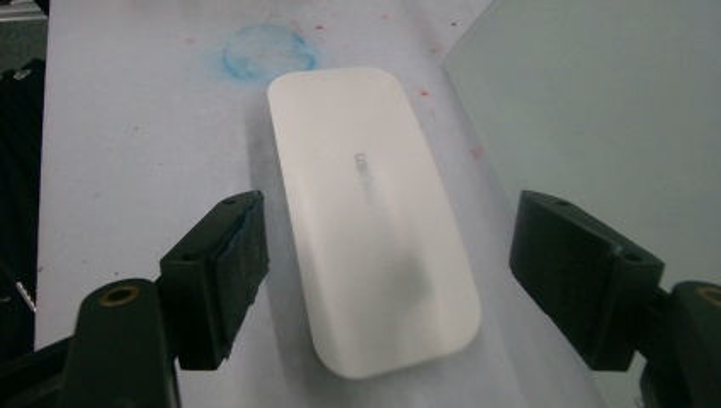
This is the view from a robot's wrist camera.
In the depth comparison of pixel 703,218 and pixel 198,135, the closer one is pixel 703,218.
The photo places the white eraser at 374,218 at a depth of 5 inches.
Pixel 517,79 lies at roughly 7 inches from the camera.
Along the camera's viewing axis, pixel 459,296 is 5 inches out.
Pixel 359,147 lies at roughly 6 inches from the camera.
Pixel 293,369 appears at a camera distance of 5 inches.
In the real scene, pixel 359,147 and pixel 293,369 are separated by 4 inches, point to point.
